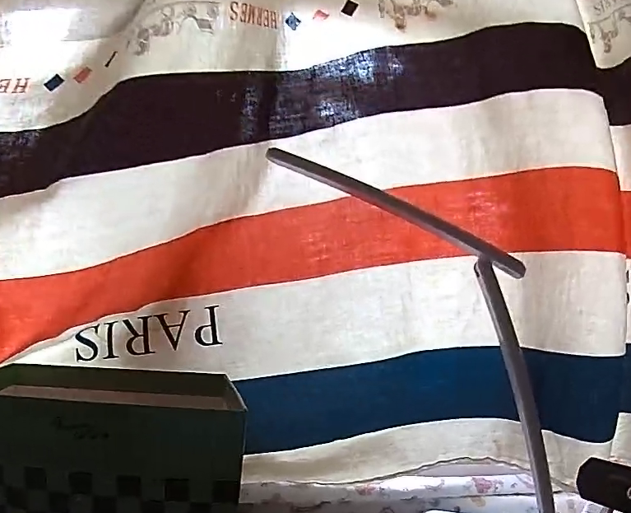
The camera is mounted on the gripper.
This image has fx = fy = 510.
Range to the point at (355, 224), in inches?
16.8 inches from the camera.
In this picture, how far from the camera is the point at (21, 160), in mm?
It's about 314 millimetres away.
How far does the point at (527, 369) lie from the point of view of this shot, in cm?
Maybe 38.8 centimetres.
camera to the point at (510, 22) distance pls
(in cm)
Roughly 38.0 centimetres.
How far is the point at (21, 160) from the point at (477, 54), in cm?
Close to 37.3 centimetres.
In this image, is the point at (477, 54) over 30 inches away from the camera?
No.
